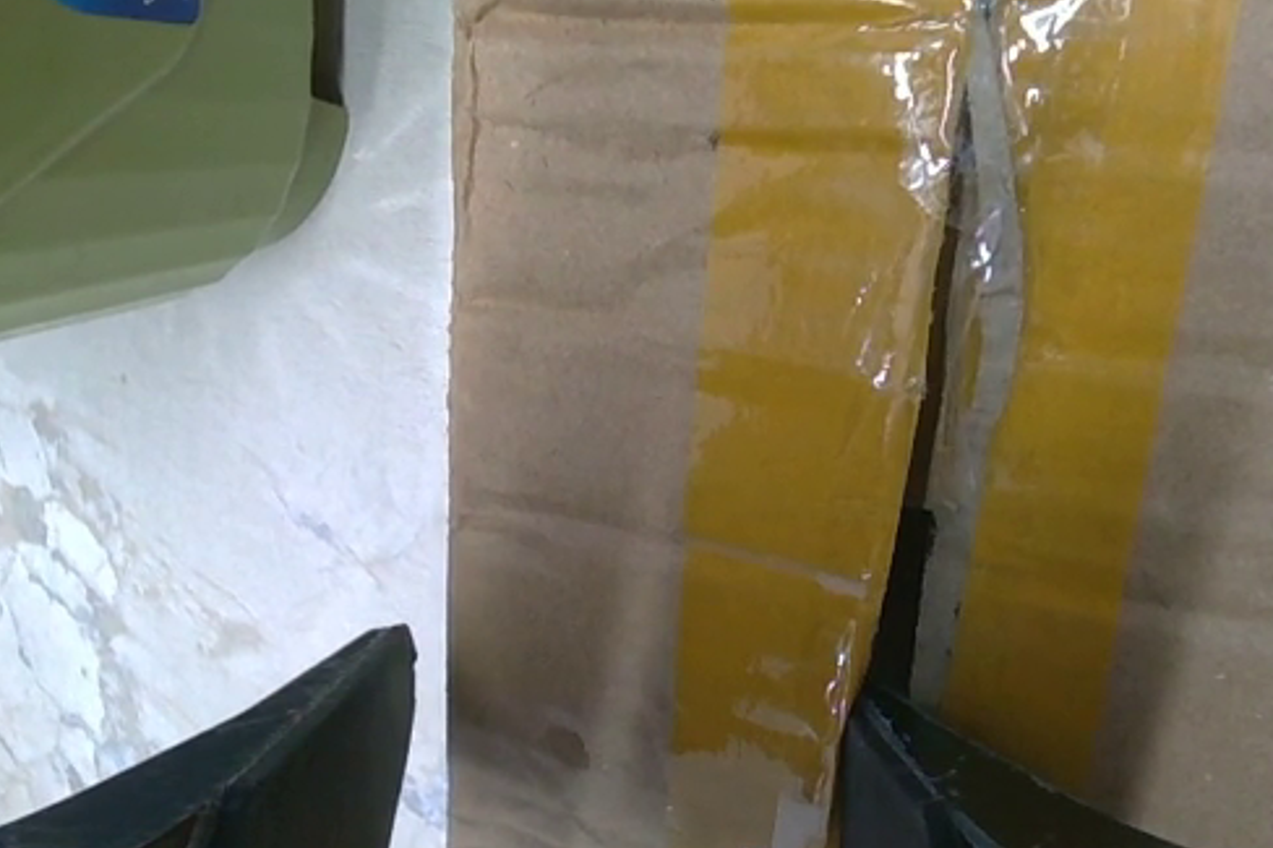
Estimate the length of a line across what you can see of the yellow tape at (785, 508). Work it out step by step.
Real span ~ 2.5 cm
Endpoints: (686, 500), (894, 517)
Span in the image = sqrt((894 - 686)**2 + (517 - 500)**2) = 209 px
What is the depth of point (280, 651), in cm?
35.9
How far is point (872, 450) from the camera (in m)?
0.114
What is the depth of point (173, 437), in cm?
34.8
